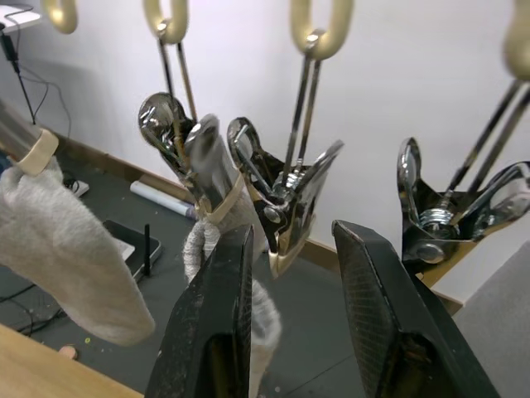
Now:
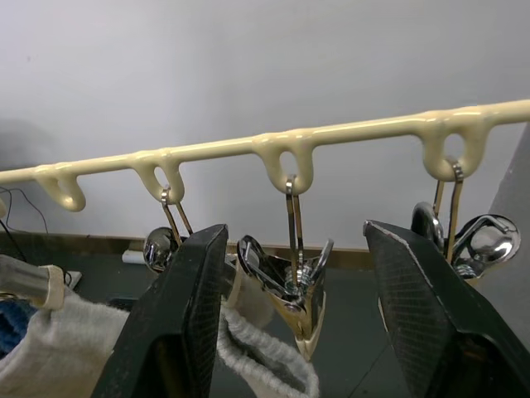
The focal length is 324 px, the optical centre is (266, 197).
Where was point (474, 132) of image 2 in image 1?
moved
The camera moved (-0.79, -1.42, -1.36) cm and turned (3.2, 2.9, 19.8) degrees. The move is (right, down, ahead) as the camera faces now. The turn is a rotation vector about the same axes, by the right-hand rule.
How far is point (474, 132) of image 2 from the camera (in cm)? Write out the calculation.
Same point in image 1: it moved, so can't triangulate
Depth ≈ 11.8 cm
